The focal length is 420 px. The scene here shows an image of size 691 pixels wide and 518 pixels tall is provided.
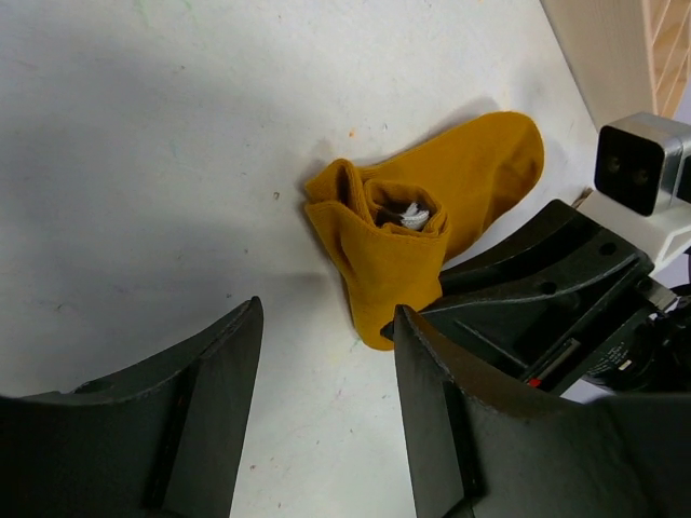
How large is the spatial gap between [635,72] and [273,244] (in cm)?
30.7

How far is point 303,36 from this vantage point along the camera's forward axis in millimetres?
141

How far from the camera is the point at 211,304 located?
0.485 feet

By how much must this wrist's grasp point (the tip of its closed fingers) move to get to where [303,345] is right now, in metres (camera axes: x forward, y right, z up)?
(0.044, -0.012, -0.021)

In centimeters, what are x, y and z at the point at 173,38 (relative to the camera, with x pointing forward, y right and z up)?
(11.1, -4.5, 6.0)

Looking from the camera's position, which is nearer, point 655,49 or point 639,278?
point 639,278

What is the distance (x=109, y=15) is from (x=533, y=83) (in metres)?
0.27

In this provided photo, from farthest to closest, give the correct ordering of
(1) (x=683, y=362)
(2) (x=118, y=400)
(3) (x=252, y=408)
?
(1) (x=683, y=362), (3) (x=252, y=408), (2) (x=118, y=400)

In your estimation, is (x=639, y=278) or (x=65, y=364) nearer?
(x=65, y=364)

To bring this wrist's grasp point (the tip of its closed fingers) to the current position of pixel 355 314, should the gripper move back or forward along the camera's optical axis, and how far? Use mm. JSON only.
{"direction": "forward", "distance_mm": 49}

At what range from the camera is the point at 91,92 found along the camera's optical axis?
0.10 metres

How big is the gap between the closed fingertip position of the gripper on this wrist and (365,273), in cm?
3.0

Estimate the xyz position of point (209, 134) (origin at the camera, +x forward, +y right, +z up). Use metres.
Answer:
(0.128, -0.041, 0.039)

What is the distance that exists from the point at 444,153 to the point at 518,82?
104 millimetres

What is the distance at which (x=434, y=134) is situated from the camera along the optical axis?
21.7 cm

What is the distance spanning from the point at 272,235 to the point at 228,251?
0.02 meters

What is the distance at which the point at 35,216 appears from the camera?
101mm

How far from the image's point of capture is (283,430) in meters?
0.20

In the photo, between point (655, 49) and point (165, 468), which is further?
point (655, 49)

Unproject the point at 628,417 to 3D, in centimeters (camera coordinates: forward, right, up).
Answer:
(3.2, 2.2, -1.2)

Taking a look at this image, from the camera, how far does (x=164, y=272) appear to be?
131mm

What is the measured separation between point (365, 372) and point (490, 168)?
0.442 ft

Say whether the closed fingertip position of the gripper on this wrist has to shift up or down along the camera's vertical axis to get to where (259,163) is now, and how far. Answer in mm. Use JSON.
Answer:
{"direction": "up", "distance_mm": 51}

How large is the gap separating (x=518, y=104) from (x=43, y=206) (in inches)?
10.84

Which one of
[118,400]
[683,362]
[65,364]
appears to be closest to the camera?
[118,400]

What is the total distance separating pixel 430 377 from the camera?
0.289ft

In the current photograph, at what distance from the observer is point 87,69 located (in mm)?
100
